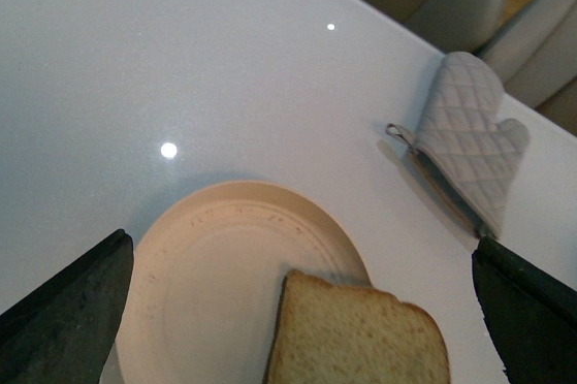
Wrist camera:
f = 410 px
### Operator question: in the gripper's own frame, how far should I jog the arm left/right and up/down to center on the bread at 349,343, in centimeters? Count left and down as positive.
-5.9, 21.5

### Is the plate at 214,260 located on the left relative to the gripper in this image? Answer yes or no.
Yes

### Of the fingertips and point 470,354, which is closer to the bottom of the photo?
Point 470,354

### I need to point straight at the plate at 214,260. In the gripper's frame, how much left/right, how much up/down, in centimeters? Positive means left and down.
5.0, 18.0

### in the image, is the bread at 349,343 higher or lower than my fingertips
Lower

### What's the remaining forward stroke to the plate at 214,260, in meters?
0.184

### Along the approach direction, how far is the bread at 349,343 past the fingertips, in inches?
5.1

